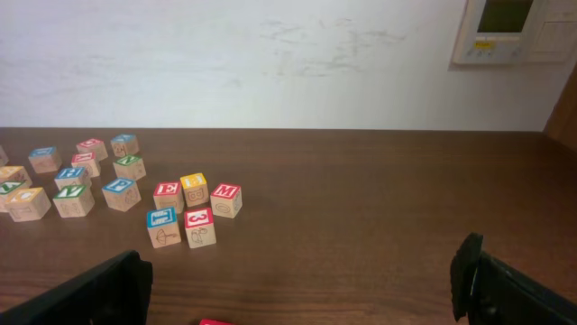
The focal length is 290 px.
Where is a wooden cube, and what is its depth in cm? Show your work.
Pixel: (167, 195)
Endpoints: (153, 198), (182, 196)
Span in pixels = √((182 − 153)² + (198 − 196)²) = 29 px
Real span ≈ 3.5 cm
Distance = focal length × real span / span in pixels = 290 × 3.5 / 29 = 35.0 cm
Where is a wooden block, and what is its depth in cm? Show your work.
Pixel: (227, 195)
Endpoints: (226, 184), (226, 216)
Span in pixels = 216 − 184 = 32 px
Real span ≈ 4.0 cm
Distance = focal length × real span / span in pixels = 290 × 4.0 / 32 = 36.2 cm
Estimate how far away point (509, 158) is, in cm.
52.2
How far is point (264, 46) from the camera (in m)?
0.550
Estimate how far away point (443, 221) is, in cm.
37.3
